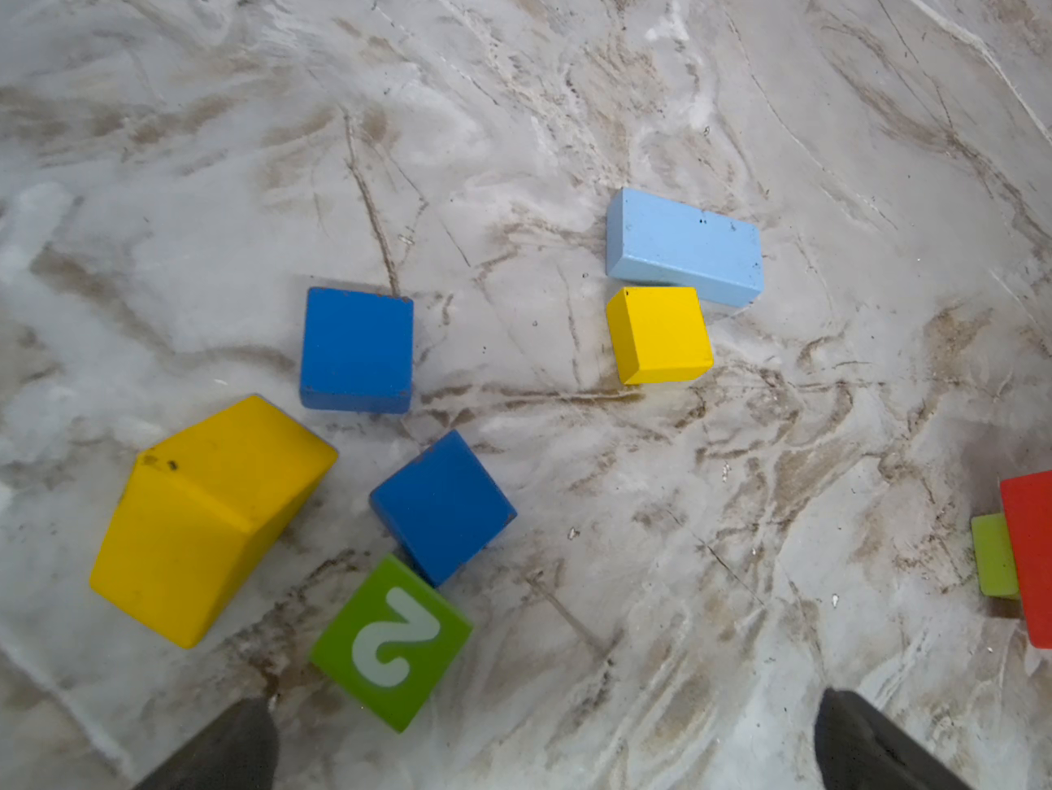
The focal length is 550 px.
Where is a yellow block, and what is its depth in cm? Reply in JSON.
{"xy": [226, 481], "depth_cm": 12.8}
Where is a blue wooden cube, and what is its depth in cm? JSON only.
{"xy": [356, 372], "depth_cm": 15.5}
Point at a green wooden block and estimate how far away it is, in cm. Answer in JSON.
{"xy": [389, 647], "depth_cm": 13.9}
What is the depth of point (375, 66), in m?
0.203
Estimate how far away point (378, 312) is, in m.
0.162
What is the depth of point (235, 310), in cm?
16.4
